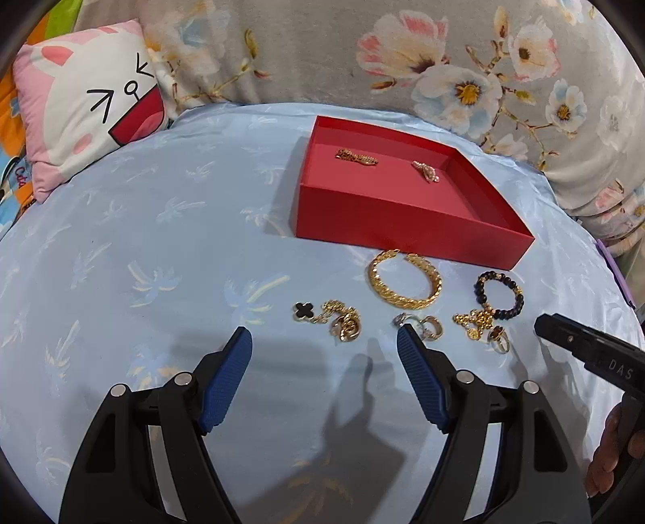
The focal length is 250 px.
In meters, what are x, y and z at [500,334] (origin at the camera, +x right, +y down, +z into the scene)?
(0.138, 0.057, 0.151)

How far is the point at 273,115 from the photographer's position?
38.4 centimetres

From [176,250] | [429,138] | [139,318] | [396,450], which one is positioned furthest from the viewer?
[429,138]

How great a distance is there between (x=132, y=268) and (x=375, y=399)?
0.192 meters

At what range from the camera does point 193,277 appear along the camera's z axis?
0.517 ft

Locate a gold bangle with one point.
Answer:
[402,280]

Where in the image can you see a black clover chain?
(329, 316)

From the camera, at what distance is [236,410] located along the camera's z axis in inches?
4.10

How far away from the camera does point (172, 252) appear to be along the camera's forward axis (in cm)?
16.9

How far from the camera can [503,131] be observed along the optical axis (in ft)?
1.450

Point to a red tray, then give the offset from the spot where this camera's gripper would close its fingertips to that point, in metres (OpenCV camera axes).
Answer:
(407, 225), offset (0.067, -0.063, 0.057)

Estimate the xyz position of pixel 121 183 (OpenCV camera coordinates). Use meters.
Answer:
(-0.260, -0.101, 0.230)

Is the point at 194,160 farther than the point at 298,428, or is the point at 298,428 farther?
the point at 194,160

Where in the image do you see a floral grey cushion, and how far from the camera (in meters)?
(322, 48), 0.358 meters

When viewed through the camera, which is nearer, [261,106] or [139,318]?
[139,318]

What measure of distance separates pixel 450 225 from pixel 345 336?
0.124m

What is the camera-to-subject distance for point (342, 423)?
0.355 ft

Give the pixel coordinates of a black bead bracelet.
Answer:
(499, 294)

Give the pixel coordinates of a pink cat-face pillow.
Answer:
(89, 105)

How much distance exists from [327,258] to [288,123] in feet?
1.032

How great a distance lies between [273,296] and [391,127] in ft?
1.379

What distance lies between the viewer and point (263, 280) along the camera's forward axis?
0.167 metres

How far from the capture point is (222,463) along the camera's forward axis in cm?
8.2
